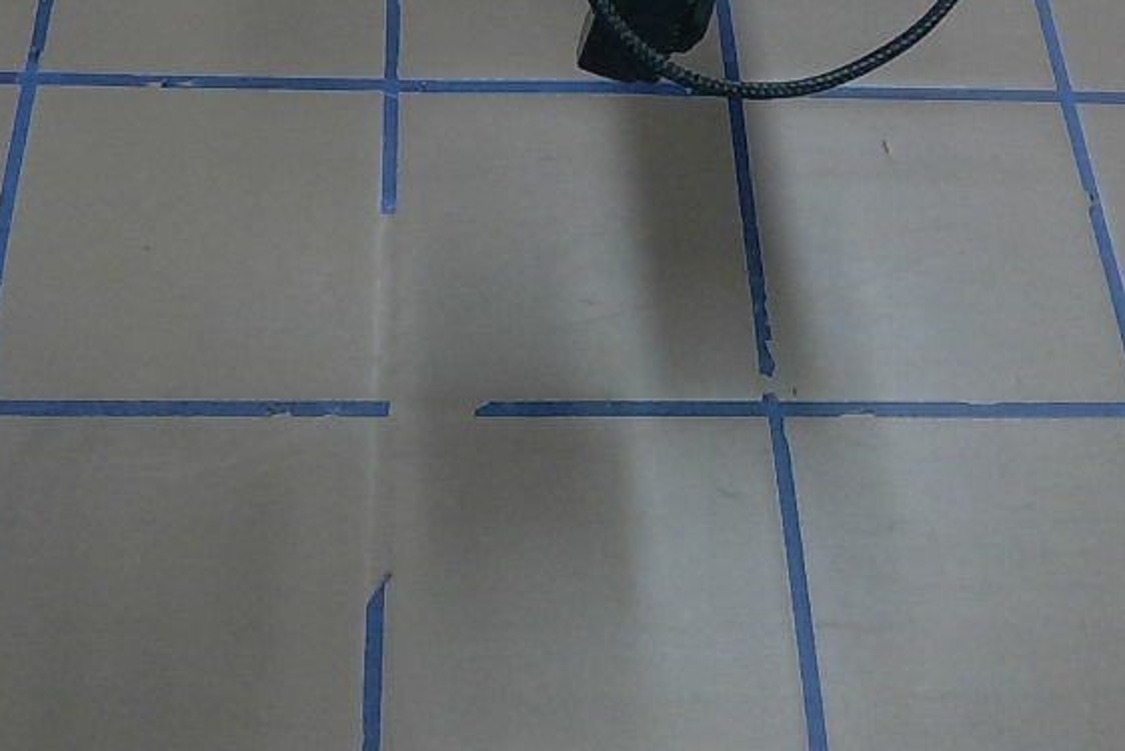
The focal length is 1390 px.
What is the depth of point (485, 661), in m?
0.779
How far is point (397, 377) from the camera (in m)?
0.862
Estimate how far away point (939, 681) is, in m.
0.788
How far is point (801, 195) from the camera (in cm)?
94.2
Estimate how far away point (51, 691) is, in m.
0.763
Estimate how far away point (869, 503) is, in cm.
83.6
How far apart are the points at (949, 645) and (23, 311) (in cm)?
59.0
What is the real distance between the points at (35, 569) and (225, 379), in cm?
15.3
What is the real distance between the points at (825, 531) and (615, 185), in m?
0.262
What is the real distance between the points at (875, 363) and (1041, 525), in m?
0.135
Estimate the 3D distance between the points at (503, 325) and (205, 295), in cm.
19.0
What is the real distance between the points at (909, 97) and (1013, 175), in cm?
8.9
